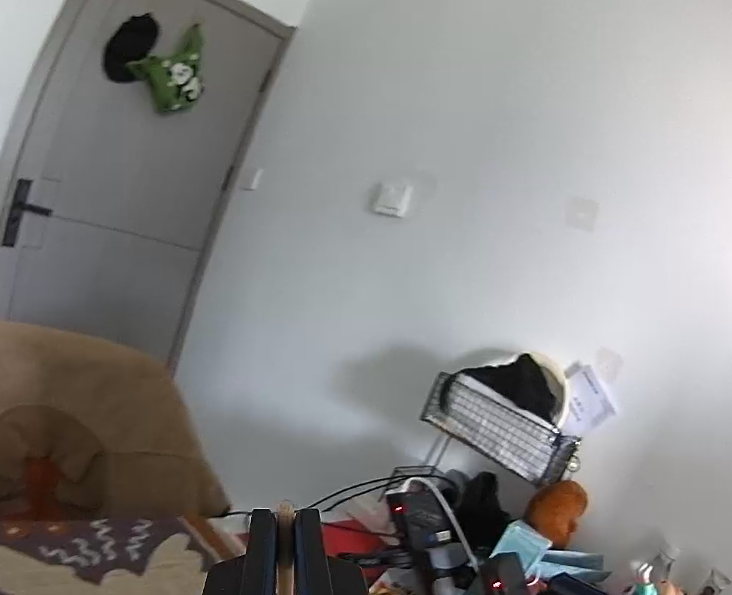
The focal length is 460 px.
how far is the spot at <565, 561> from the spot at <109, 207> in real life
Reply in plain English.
roughly 61.6 inches
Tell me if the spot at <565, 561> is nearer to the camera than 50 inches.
Yes
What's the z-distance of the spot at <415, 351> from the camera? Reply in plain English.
About 38.8 inches.
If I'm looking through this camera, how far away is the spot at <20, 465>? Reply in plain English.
I'd say 18.8 inches.
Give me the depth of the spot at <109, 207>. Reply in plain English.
About 53.4 inches.
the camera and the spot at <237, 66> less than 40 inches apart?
No
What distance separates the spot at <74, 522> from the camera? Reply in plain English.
The camera is 15.7 inches from the spot at <74, 522>.
